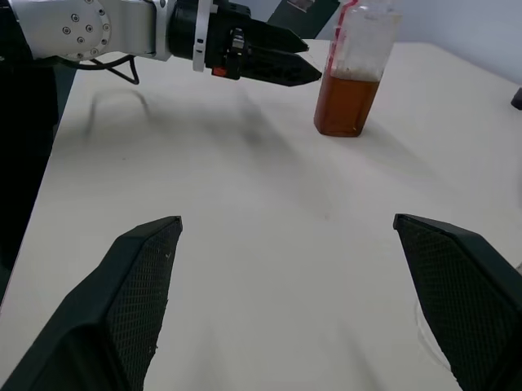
Prompt: Sorting detections by x descending, would the drink come before or after an object sitting exactly at the image centre?
Response: before

Prompt: If the photo were mistakenly rotated 180 degrees and then flipped top-to-bottom, which side of centre would the drink be on, right or left?
Response: left

